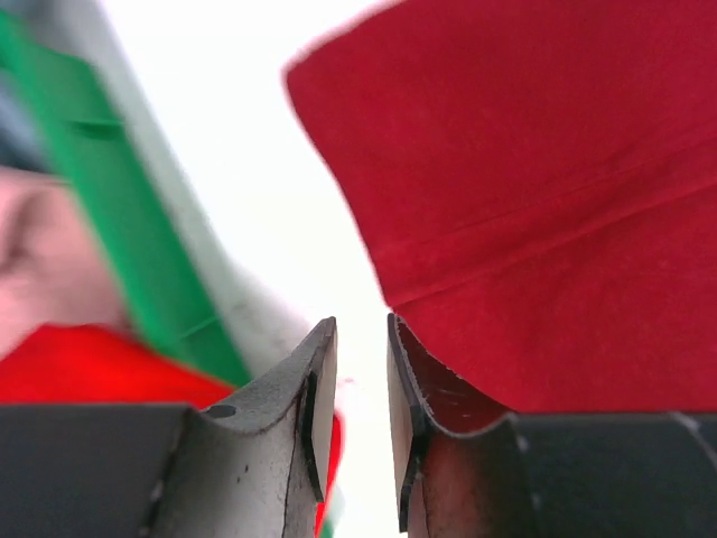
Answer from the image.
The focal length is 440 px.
The distance from the camera to the spot at pixel <550, 124> is 8 inches.
Of the spot at pixel <629, 131> and the spot at pixel <128, 152>, nearest the camera position is the spot at pixel <629, 131>.
Relative to the camera, the spot at pixel <275, 64> sits at a depth of 9 inches.
Relative to the camera, the spot at pixel <58, 390> sits at a depth of 8 inches.
Along the camera's viewing axis, the spot at pixel <629, 277> is 8 inches out.
